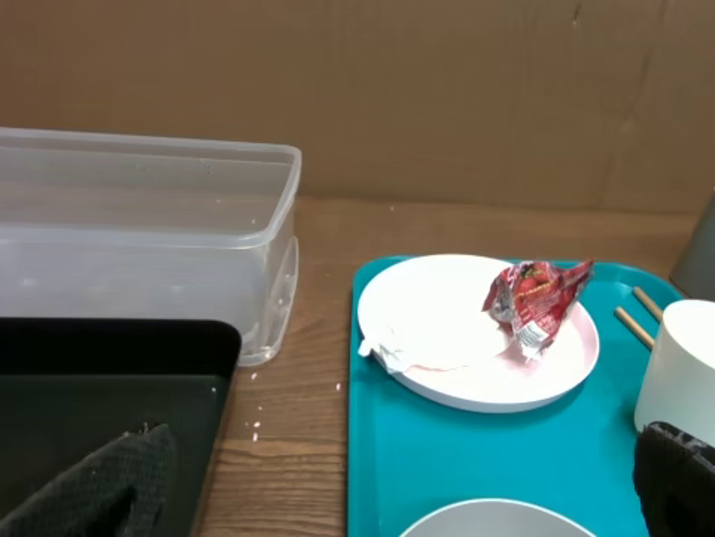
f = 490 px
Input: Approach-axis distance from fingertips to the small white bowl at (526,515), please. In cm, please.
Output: 7.3 cm
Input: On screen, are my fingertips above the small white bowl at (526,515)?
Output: Yes
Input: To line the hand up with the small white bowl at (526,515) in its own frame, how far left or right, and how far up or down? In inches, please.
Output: Right by 2.1 in, then down by 4.7 in
